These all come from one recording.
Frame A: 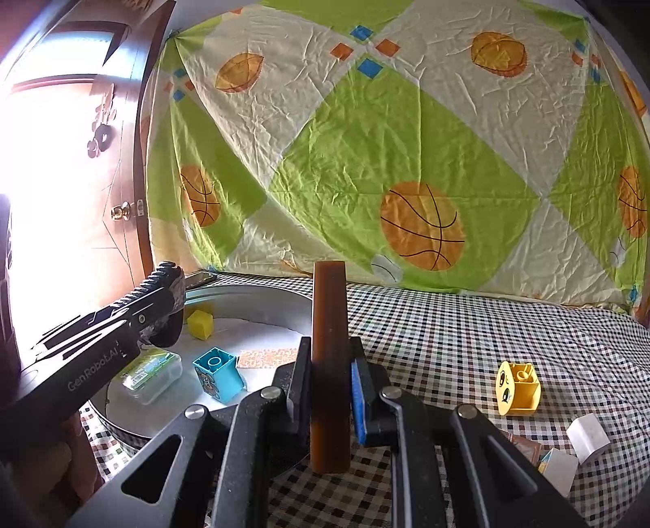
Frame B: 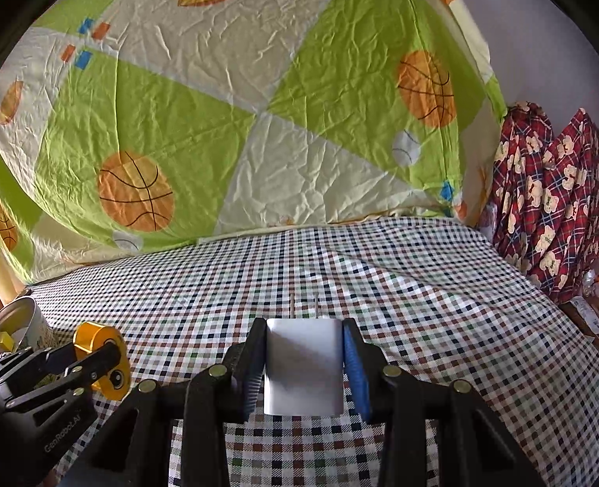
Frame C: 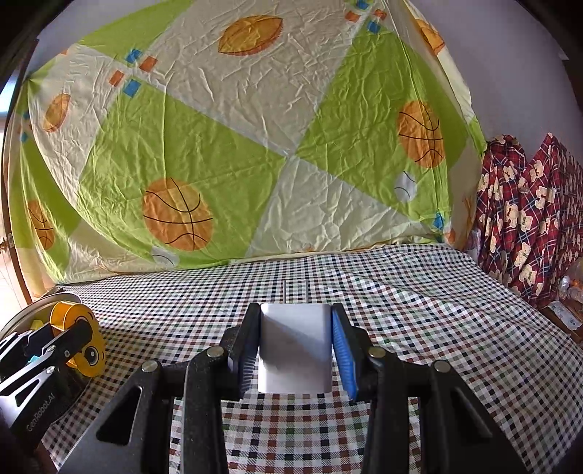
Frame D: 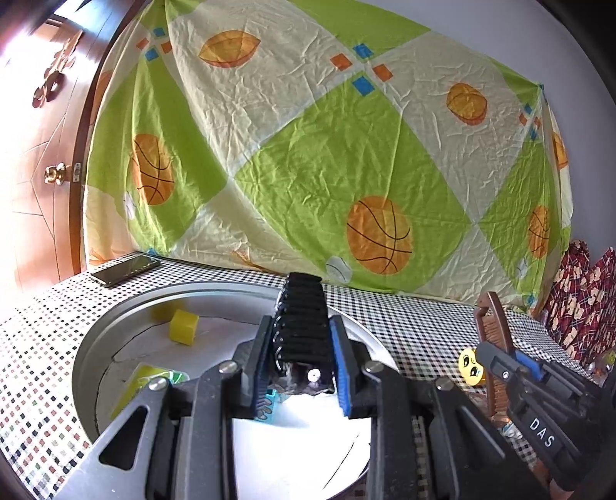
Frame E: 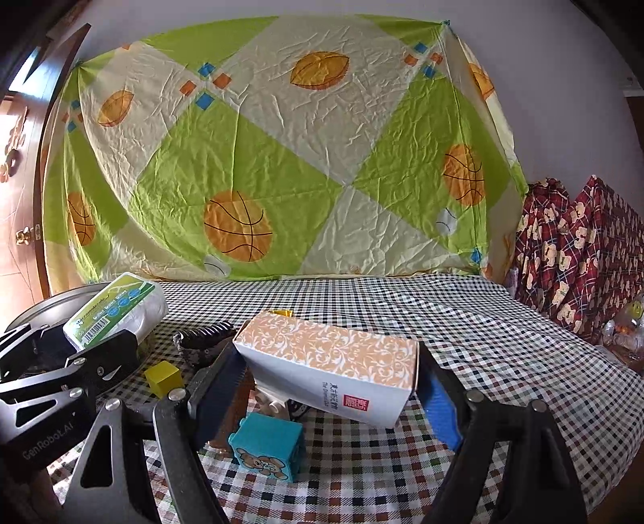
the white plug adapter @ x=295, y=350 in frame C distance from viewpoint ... 10 cm.
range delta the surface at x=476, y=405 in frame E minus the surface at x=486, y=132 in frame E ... -43 cm.
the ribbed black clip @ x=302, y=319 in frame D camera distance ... 11 cm.
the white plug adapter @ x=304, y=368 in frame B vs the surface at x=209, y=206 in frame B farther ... The surface at x=209, y=206 in frame B.
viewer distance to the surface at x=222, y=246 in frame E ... 51 cm.
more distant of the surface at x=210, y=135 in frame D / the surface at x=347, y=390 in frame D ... The surface at x=210, y=135 in frame D.
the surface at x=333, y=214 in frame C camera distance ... 44 cm.
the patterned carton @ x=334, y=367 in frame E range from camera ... 9 cm.
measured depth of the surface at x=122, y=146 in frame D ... 40 cm.
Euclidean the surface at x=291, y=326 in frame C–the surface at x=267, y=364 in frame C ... 2 cm.
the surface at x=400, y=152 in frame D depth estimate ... 40 cm.
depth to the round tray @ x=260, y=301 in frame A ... 34 cm.
